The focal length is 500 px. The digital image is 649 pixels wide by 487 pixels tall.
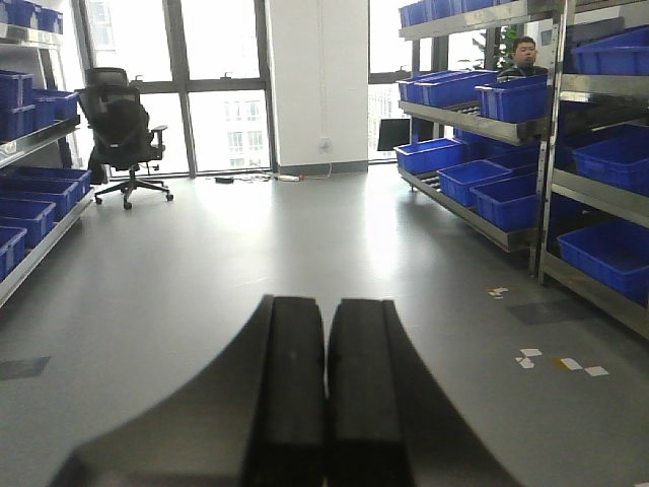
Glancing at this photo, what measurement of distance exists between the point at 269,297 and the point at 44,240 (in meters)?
2.72

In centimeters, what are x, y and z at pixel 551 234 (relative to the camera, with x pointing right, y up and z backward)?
(110.8, -6.3, -235.9)

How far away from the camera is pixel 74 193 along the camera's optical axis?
3016mm

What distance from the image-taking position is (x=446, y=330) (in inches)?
77.59

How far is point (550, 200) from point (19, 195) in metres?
2.71

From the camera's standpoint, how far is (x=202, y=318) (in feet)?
6.86

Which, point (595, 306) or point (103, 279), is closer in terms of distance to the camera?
point (595, 306)

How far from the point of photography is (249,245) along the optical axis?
2956 mm

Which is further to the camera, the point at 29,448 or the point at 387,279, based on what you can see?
the point at 387,279

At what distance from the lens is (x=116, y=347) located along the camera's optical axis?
191.7 cm

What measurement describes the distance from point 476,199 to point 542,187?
0.54 m

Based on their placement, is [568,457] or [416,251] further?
[416,251]

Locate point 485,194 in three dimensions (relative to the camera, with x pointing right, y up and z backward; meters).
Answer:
(0.925, 0.146, -2.714)

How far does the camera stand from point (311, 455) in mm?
72

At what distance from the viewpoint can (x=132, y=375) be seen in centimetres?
174.6

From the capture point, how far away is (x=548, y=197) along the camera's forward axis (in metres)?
2.18

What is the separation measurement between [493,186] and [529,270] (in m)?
0.53
